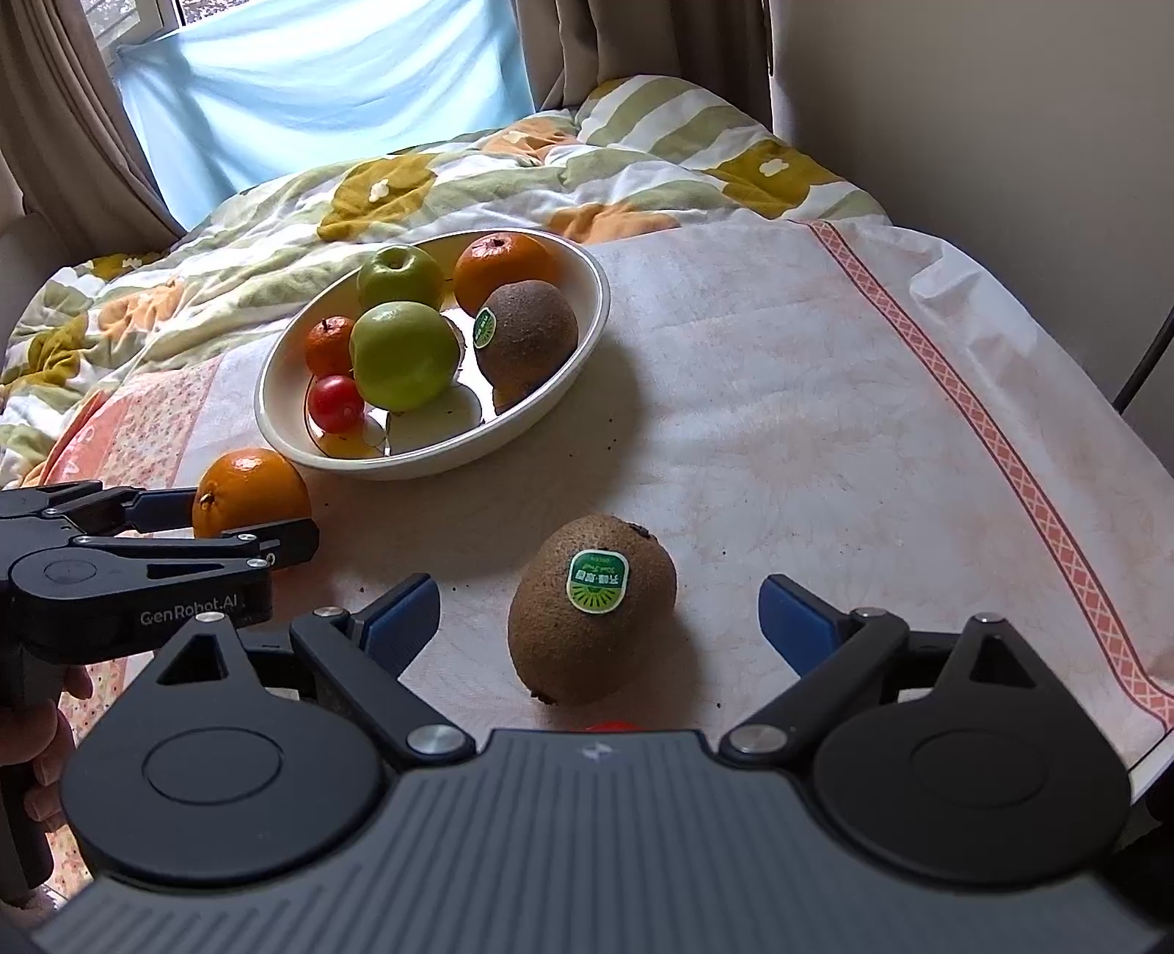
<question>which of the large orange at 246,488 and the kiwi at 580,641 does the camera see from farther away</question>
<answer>The large orange</answer>
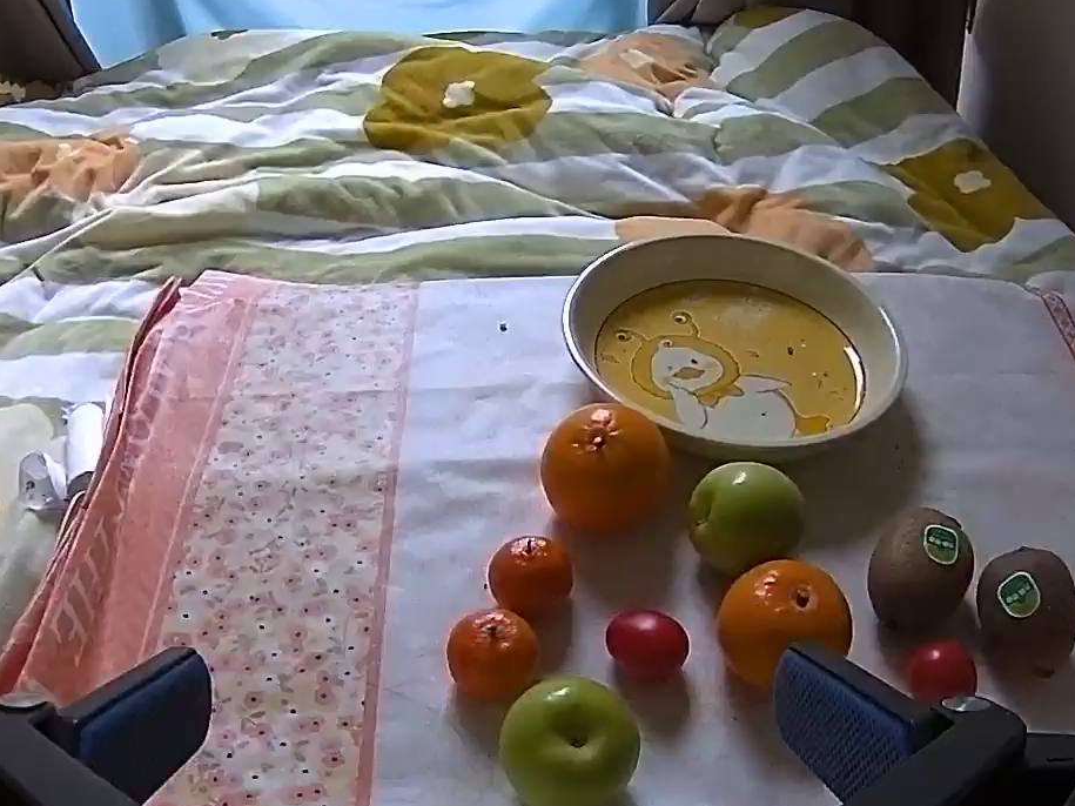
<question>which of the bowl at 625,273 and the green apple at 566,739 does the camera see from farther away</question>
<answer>The bowl</answer>
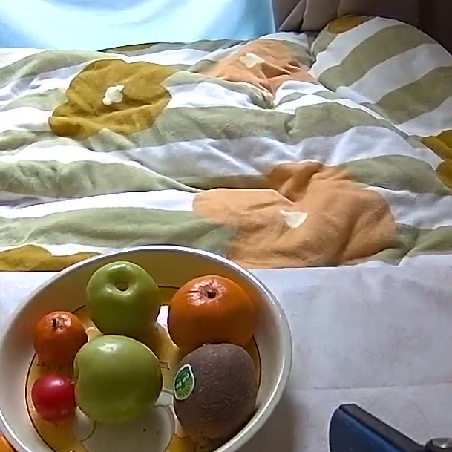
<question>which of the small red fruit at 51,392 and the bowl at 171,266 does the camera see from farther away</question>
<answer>The bowl</answer>
